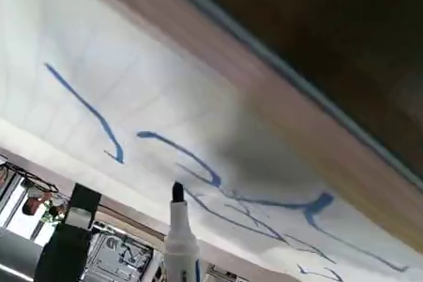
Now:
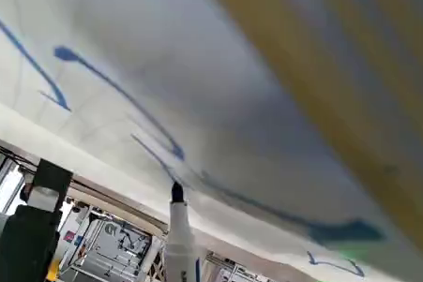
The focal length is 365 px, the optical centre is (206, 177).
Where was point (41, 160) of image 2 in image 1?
[77, 185]
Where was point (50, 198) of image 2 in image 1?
[83, 217]
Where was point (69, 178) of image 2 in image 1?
[99, 200]
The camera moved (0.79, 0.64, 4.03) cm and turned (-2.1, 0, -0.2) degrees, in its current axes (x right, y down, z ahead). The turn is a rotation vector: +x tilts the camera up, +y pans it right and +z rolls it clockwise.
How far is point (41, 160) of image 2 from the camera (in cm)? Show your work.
Same point in image 1: (77, 185)
Lens distortion: small
Corrected for the turn = (77, 185) rotated by (2.1, 0, 0.2) degrees = (77, 171)
Parallax in x = 77 - 41 = 36 px
Pixels from centre = 77 - 206 = -129 px
Depth = (focal length × move right - pixels from centre × move ahead) / parallax = (365 × 0.79 - (-129) × 4.03) / 36 = (288.35 - (-519.87)) / 36 = 808.22 / 36 = 22.5 cm
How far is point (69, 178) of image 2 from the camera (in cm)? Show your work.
Same point in image 1: (99, 200)
Lens distortion: small
Corrected for the turn = (99, 200) rotated by (2.1, 0, 0.2) degrees = (99, 186)
Parallax in x = 99 - 69 = 30 px
Pixels from centre = 99 - 206 = -107 px
Depth = (focal length × move right - pixels from centre × move ahead) / parallax = (365 × 0.79 - (-107) × 4.03) / 30 = (288.35 - (-431.21)) / 30 = 719.56 / 30 = 24.0 cm
